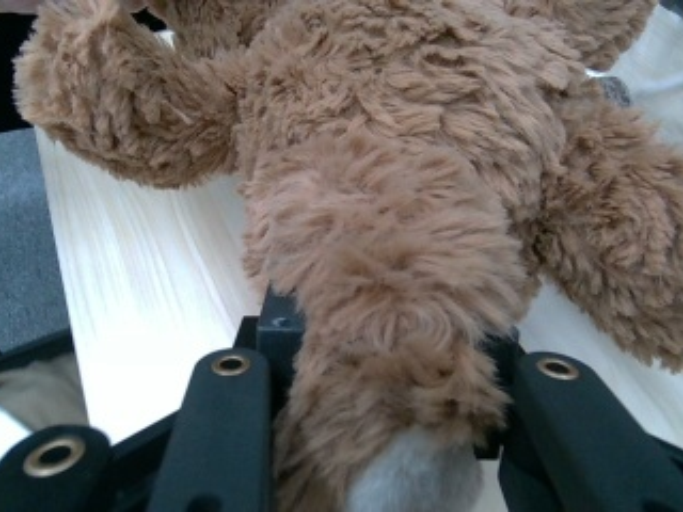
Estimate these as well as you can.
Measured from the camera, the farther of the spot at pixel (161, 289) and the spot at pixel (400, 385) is the spot at pixel (161, 289).
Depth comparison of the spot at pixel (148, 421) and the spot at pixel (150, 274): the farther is the spot at pixel (150, 274).
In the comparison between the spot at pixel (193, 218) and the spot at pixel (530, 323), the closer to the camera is the spot at pixel (530, 323).
